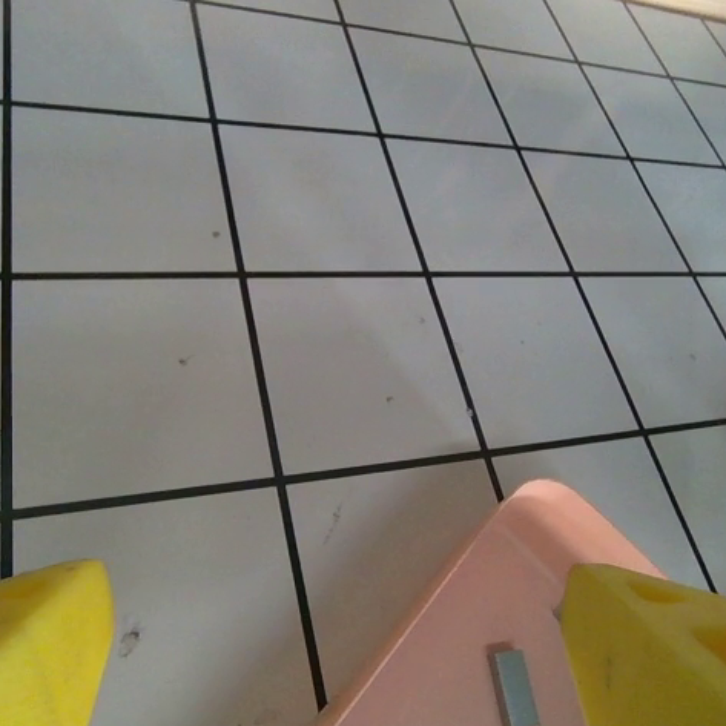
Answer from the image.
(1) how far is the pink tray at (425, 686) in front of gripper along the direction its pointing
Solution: 0.080m
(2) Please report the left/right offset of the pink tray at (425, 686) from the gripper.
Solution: 0.034m right
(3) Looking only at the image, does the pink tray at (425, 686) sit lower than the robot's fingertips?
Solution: yes
